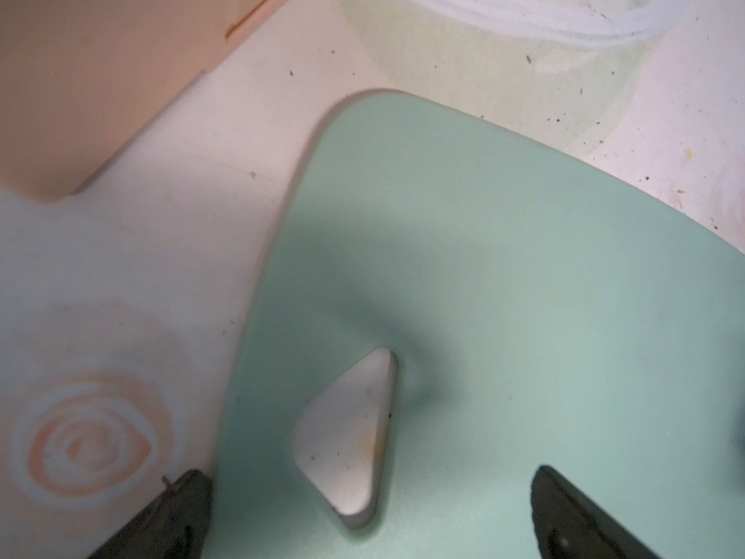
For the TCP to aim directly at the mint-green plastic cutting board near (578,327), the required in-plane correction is 89 mm right and 4 mm up.
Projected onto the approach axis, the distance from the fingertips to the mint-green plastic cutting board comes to 56 mm.
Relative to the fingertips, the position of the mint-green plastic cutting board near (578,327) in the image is higher.
